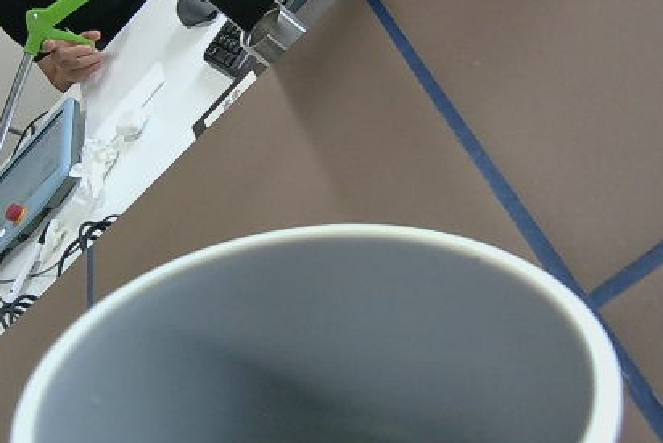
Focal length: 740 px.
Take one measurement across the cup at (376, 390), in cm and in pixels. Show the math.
Physical span ≈ 8.4 cm
Opposite edges: (24, 390), (620, 390)
Span in the image = 620 - 24 = 596 px
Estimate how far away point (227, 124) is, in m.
0.72
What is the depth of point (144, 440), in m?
0.13
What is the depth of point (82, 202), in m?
1.11
